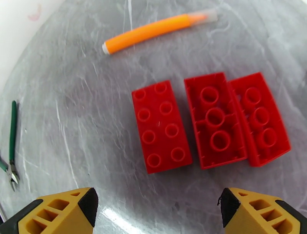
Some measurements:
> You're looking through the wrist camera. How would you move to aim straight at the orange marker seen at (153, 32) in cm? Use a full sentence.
The in-plane displacement between the gripper axis and the orange marker seen at (153, 32) amounts to 0.6 centimeters left and 9.3 centimeters up.
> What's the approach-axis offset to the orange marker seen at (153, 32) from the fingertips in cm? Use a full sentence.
For the fingertips to be even with the orange marker seen at (153, 32), the arm must advance 11.9 centimeters.
